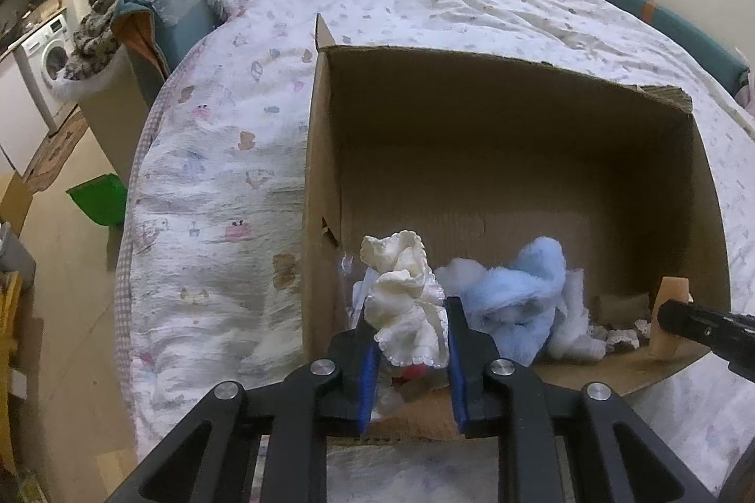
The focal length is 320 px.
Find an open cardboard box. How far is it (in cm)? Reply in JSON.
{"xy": [522, 117], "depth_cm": 20.8}
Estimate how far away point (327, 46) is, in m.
0.149
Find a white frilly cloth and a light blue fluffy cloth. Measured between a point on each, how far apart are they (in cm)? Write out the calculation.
White frilly cloth: pixel (407, 304), depth: about 10.4 cm
Light blue fluffy cloth: pixel (516, 294), depth: about 15.5 cm
Difference in the image plane: about 5.5 cm
Depth difference = 15.5 - 10.4 = 5.1 cm
Distance = sqrt(difference in the image plane^2 + depth difference^2) = sqrt(5.5^2 + 5.1^2) = 7.5 cm
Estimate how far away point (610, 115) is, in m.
0.196
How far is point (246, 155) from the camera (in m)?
0.287
